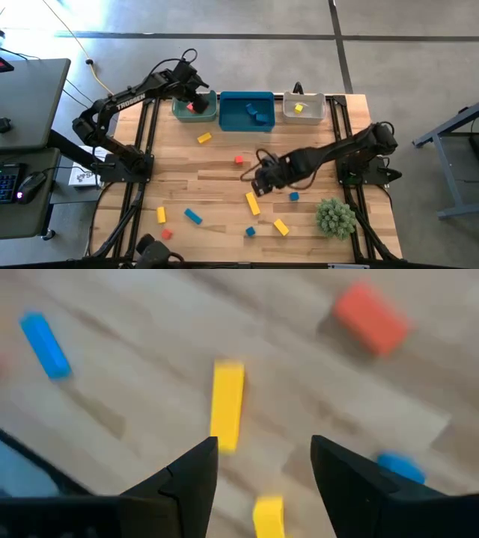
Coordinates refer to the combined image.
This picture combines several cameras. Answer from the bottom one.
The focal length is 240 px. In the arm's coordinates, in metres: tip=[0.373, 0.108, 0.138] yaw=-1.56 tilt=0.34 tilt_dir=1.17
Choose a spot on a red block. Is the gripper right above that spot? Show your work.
Red block: at (372, 316)
Spot straight below the gripper: (299, 392)
Offset right in the image ≈ 0.058 m
Offset up in the image ≈ 0.069 m
Image right, in the arm's axes = (cos(yaw), sin(yaw)) = (cos(-1.56), sin(-1.56)) = (0.011, -1.000)
Image up, in the arm's axes = (-sin(yaw), cos(yaw)) = (1.000, 0.011)
Move = offset right × image right + offset up × image up = 0.058 × (0.011, -1.000) + 0.069 × (1.000, 0.011) = (0.070, -0.057) m
Goal = tip + move = (0.373, 0.108) + (0.070, -0.057) = (0.443, 0.051) m
Length of the move = √(0.070² + (-0.057)²) = 0.090 m
Lined up (within 0.02 m)? 0.090 ≥ 0.02, so no
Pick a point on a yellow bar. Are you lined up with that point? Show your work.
Yellow bar: at (227, 405)
Spot straight below the gripper: (299, 392)
Offset right in the image ≈ -0.071 m
Offset up in the image ≈ -0.015 m
Image right, in the arm's axes = (cos(yaw), sin(yaw)) = (cos(-1.56), sin(-1.56)) = (0.011, -1.000)
Image up, in the arm's axes = (-sin(yaw), cos(yaw)) = (1.000, 0.011)
Move = offset right × image right + offset up × image up = -0.071 × (0.011, -1.000) + (-0.015) × (1.000, 0.011) = (-0.016, 0.071) m
Goal = tip + move = (0.373, 0.108) + (-0.016, 0.071) = (0.357, 0.179) m
Length of the move = √((-0.016)² + 0.071²) = 0.073 m
Lined up (within 0.02 m)? 0.073 ≥ 0.02, so no
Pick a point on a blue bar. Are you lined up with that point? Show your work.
Blue bar: at (46, 344)
Spot straight below the gripper: (299, 392)
Offset right in the image ≈ -0.312 m
Offset up in the image ≈ 0.048 m
Image right, in the arm's axes = (cos(yaw), sin(yaw)) = (cos(-1.56), sin(-1.56)) = (0.011, -1.000)
Image up, in the arm's axes = (-sin(yaw), cos(yaw)) = (1.000, 0.011)
Move = offset right × image right + offset up × image up = -0.312 × (0.011, -1.000) + 0.048 × (1.000, 0.011) = (0.045, 0.313) m
Goal = tip + move = (0.373, 0.108) + (0.045, 0.313) = (0.418, 0.421) m
Length of the move = √(0.045² + 0.313²) = 0.316 m
Lined up (within 0.02 m)? 0.316 ≥ 0.02, so no
